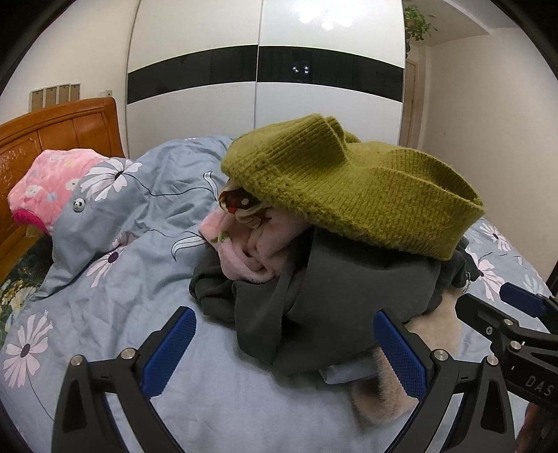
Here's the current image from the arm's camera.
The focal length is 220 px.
In this picture, how far from the camera is point 212,330? (Unit: centimetres) Leave out the unit.
27.6

Work out how far point 315,85 is from point 253,337. (Unit: centimetres) Leave out the unit.
147.9

closest to cam between point 219,277 and point 261,326?
point 261,326

